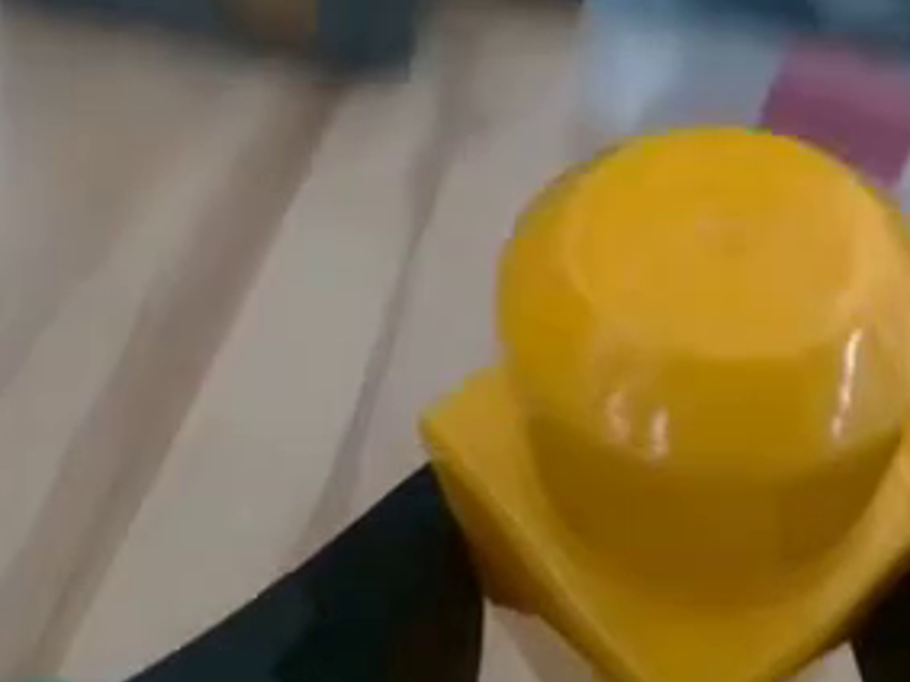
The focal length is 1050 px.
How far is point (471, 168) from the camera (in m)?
0.36
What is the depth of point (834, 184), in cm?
7.2
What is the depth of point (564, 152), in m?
0.38
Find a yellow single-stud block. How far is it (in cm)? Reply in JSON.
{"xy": [702, 461], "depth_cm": 6.5}
